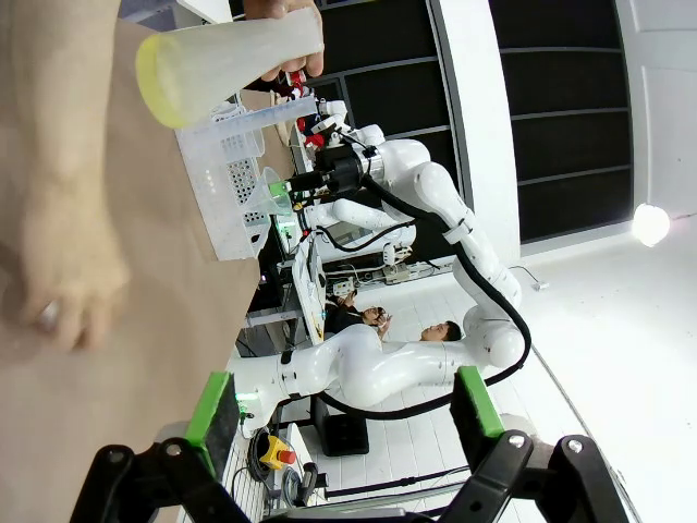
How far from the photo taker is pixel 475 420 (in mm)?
130

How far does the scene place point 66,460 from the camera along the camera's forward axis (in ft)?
0.779

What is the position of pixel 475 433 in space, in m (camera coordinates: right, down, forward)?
(0.046, 0.059, 0.127)

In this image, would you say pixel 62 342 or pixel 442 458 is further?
pixel 442 458

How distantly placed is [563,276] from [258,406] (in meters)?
4.615

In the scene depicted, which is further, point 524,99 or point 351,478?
point 524,99

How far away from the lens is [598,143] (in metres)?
4.411

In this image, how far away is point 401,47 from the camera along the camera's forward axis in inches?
156.71

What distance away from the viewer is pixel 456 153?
4500 millimetres

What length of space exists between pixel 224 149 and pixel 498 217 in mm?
4481

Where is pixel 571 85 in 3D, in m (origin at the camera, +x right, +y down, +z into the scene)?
(2.846, -2.311, 4.049)

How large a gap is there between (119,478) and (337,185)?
0.705 m

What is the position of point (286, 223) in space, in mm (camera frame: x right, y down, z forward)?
(-301, -223, 1971)

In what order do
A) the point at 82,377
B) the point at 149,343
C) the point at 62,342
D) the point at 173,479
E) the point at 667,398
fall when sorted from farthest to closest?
the point at 667,398, the point at 149,343, the point at 82,377, the point at 62,342, the point at 173,479

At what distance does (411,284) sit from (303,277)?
310.0 centimetres

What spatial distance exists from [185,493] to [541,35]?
5.254m

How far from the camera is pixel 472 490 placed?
0.290ft

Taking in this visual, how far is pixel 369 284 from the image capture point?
17.514 ft

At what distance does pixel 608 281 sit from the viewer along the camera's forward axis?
13.457 feet

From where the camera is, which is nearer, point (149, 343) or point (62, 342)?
point (62, 342)

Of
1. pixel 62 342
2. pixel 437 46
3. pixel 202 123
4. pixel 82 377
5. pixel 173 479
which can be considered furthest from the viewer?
pixel 437 46

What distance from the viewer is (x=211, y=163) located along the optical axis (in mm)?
641

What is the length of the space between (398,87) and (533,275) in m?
2.816
